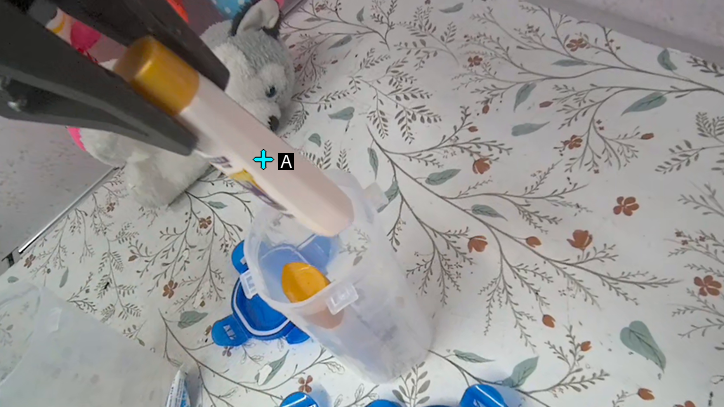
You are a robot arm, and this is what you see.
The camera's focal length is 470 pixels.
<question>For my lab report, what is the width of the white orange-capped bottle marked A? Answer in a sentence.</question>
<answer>My estimate is 2.2cm.</answer>
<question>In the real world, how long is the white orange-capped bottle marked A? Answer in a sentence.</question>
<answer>I'd say 10.6cm.</answer>
